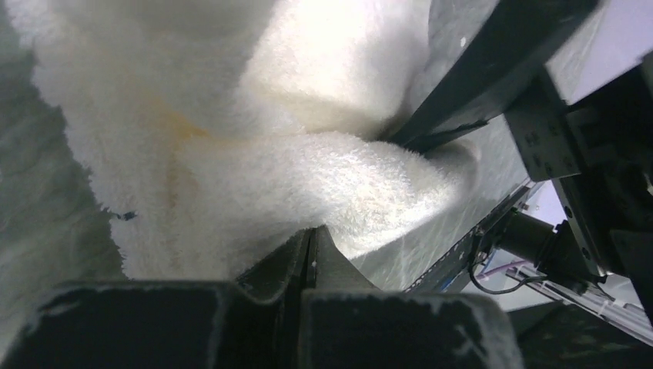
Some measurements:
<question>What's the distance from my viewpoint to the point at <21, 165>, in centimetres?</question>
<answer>8.4</answer>
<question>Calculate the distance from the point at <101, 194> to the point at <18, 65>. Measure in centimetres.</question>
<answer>3.8</answer>
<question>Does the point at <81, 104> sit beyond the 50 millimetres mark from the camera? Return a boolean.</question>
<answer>True</answer>
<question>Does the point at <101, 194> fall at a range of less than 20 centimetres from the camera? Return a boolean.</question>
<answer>True</answer>
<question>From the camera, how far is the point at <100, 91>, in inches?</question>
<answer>3.4</answer>
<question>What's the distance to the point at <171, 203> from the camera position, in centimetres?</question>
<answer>10.8</answer>
